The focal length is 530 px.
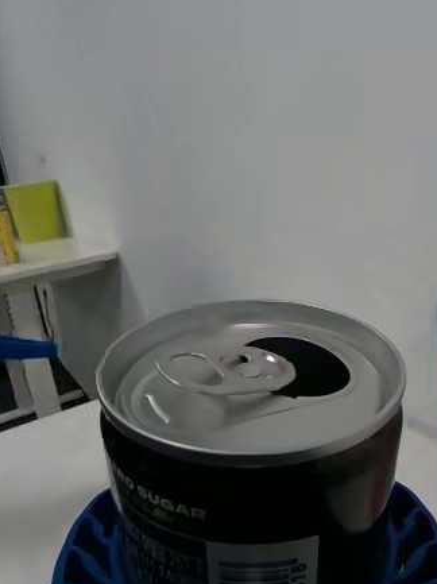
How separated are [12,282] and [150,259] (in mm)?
442

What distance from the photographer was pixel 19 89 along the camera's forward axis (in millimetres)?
2335

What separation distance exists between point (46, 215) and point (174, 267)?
1097mm

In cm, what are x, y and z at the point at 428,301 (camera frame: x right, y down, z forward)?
(24.7, 1.1, 61.1)

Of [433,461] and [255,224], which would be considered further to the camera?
[255,224]

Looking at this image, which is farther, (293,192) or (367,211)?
(293,192)

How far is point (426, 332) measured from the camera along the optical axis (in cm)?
62.4

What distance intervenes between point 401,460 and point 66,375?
281.9 centimetres

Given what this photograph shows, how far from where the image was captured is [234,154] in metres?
0.93

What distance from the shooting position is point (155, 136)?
120.8 cm

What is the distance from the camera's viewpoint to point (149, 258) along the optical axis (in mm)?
1439

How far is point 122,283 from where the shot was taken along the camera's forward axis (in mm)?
1719

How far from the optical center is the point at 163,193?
124.7 cm

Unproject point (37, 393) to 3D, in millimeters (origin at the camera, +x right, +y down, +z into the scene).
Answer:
(-572, 321, 1699)

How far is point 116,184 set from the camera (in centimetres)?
152.9

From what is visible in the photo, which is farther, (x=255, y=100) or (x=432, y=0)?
(x=255, y=100)

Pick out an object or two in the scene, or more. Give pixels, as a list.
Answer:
- can (254, 498)

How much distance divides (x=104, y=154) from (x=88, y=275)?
0.66m
